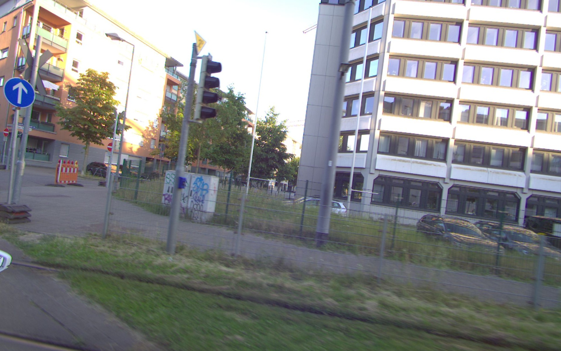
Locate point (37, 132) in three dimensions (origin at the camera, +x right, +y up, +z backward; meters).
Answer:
(-22.96, 4.61, -27.10)

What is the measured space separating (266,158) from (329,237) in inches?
751

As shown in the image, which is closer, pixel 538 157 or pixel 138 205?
pixel 138 205

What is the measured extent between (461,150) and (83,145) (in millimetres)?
37120

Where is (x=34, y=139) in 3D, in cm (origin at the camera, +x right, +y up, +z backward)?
(-2489, 427, -2907)

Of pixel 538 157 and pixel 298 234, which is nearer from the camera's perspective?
pixel 298 234

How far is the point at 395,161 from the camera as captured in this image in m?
23.7

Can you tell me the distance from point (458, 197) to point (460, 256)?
18975mm

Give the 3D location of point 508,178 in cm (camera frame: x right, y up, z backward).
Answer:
(1802, 39, -2289)

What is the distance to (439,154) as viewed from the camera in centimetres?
2391

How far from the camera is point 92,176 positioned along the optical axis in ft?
87.2

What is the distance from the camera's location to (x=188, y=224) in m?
8.59

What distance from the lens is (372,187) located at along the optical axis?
944 inches

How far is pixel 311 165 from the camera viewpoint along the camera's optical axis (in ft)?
100

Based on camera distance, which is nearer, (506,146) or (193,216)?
(193,216)

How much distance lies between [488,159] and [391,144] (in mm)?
7741

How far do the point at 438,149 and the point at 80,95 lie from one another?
104 feet

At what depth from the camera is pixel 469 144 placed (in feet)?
77.3

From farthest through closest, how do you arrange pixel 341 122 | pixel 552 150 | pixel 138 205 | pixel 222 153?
pixel 552 150 → pixel 222 153 → pixel 138 205 → pixel 341 122

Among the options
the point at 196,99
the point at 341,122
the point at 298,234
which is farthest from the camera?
the point at 298,234

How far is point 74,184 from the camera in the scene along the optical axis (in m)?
17.0

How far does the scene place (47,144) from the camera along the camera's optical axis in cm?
2978

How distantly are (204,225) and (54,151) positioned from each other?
28.6 meters
